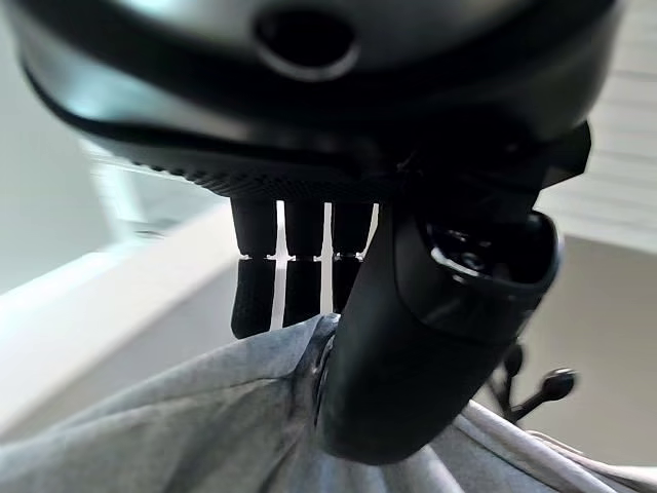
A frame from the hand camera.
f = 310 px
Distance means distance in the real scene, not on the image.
As the crow flies, point x=479, y=259 to point x=458, y=368 is 25 millimetres.
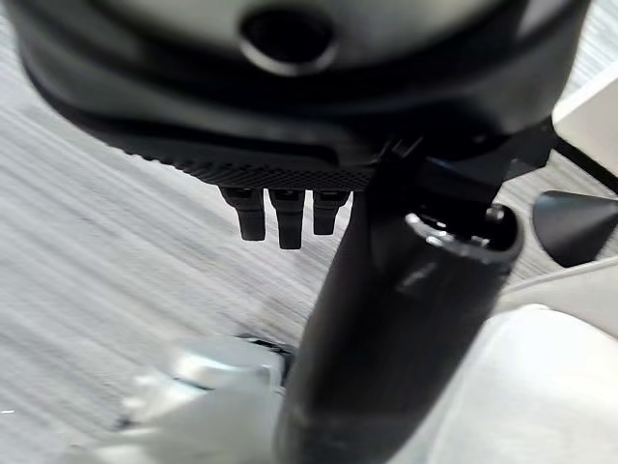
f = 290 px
As the crow flies, point x=173, y=240 to point x=231, y=142 is 622 millimetres.
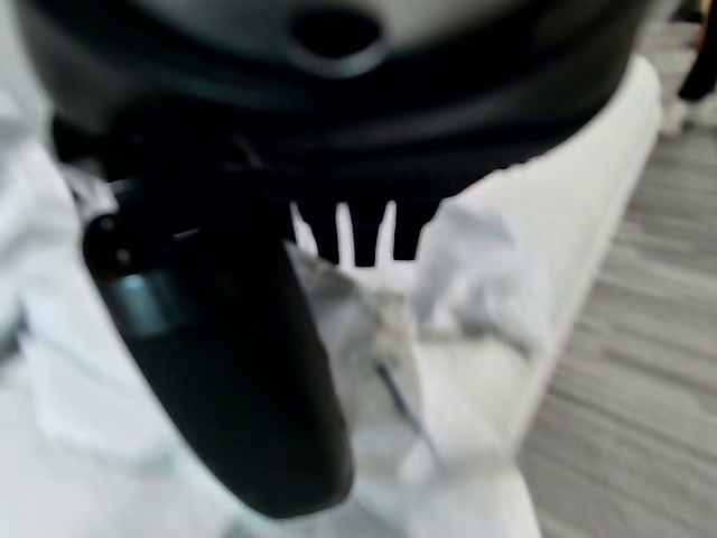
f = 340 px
As the crow flies, point x=91, y=512 to point x=422, y=435 is 144 millimetres.
